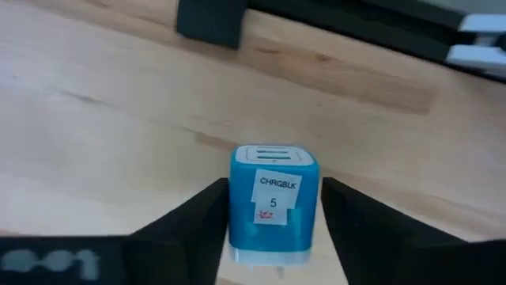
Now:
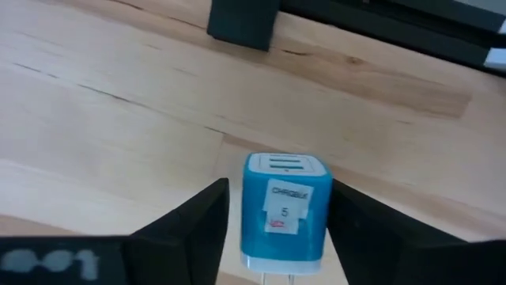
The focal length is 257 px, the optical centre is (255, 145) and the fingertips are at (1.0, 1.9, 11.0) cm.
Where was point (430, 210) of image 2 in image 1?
[415, 207]
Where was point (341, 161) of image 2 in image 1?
[319, 159]
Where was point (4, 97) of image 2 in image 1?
out of view
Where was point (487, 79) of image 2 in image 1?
[452, 75]
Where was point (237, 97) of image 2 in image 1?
[210, 97]
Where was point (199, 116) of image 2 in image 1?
[174, 117]
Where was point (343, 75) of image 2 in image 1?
[314, 73]
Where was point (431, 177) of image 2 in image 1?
[407, 173]
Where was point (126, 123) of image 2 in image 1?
[101, 126]
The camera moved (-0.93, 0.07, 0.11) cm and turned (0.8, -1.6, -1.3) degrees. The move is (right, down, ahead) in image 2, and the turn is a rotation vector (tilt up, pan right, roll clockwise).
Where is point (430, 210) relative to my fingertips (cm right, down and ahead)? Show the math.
In image 1: (415, 207)
Lens distortion: too large to triangulate
Depth by eye ≈ 13.0 cm
Right of the camera ≈ 9.0 cm
Down from the camera ≈ 3.4 cm
From the fingertips = (right, down, depth) − fingertips = (9.0, 3.4, 13.0) − (1.0, 1.9, 11.0) = (8.0, 1.5, 2.0) cm
Between the fingers? no
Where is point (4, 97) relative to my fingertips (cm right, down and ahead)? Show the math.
In image 1: out of view, so can't triangulate
Depth by eye ≈ 12.5 cm
Right of the camera ≈ -12.4 cm
Down from the camera ≈ -2.3 cm
From the fingertips = (right, down, depth) − fingertips = (-12.4, -2.3, 12.5) − (1.0, 1.9, 11.0) = (-13.4, -4.2, 1.5) cm
Between the fingers? no
